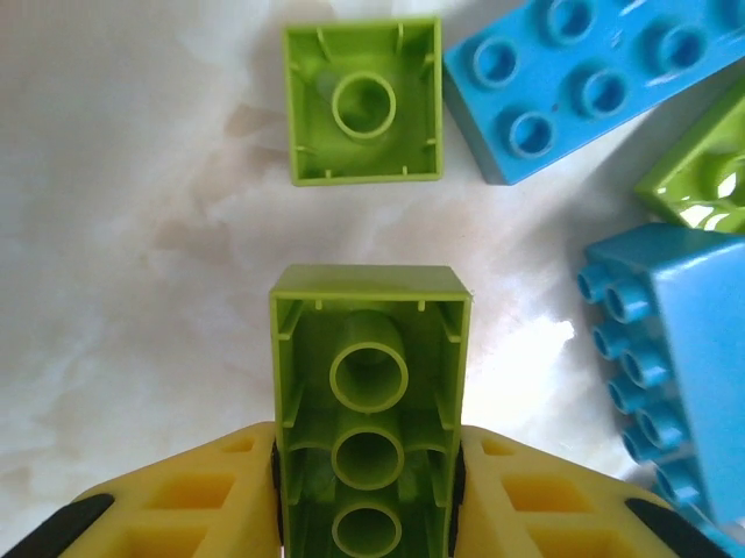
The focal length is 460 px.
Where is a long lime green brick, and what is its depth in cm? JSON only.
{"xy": [368, 337], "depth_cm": 7.5}
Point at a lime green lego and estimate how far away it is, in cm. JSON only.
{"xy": [694, 188], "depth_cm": 10.7}
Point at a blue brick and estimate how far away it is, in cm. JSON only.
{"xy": [560, 70], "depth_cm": 9.3}
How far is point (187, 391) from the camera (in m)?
0.134
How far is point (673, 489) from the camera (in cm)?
10.4
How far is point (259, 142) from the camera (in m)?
0.118
